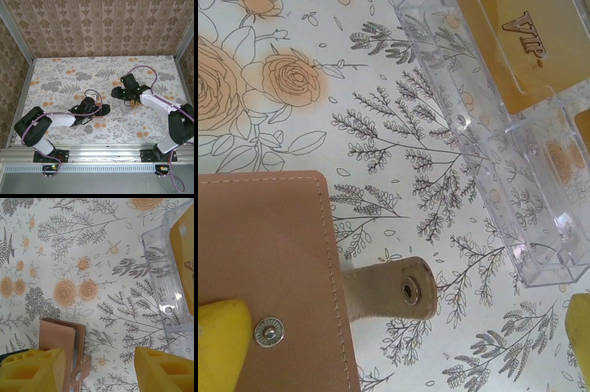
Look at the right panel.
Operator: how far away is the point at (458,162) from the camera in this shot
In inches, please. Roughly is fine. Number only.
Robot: 8
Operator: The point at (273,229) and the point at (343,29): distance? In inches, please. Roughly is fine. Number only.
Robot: 5
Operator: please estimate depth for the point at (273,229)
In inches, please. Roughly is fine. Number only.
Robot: 4
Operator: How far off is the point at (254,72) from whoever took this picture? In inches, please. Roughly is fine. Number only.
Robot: 5
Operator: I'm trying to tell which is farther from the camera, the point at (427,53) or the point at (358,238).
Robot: point at (427,53)
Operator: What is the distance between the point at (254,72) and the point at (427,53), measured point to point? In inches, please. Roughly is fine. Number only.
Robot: 4
